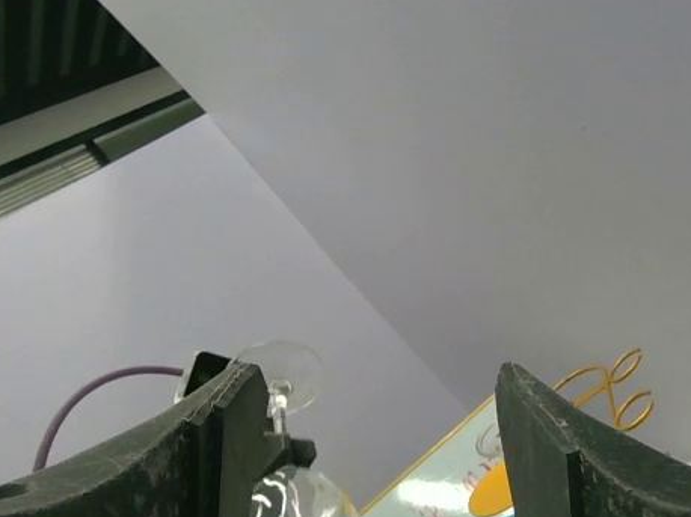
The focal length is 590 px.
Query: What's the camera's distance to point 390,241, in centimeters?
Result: 97.8 cm
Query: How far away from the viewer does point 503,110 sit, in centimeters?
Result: 70.0 cm
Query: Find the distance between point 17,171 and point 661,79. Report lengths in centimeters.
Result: 298.5 cm
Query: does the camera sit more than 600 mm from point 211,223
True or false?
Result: True
